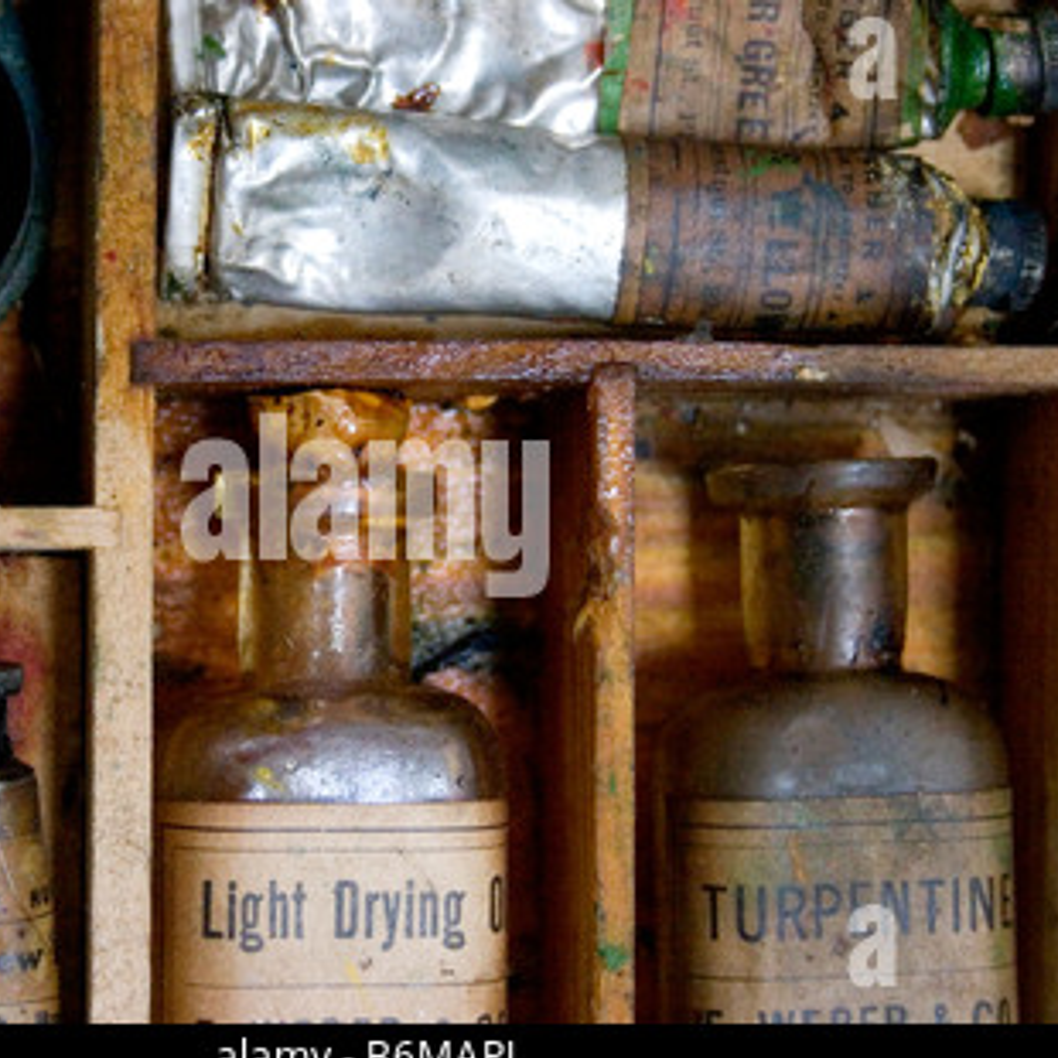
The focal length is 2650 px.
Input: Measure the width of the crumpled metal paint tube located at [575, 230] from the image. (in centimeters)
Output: It's about 2.1 centimeters across.
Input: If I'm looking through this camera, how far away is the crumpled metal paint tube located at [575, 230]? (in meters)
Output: That's 0.332 meters.
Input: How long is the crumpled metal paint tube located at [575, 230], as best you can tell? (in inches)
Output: Around 4.3 inches, longest side.
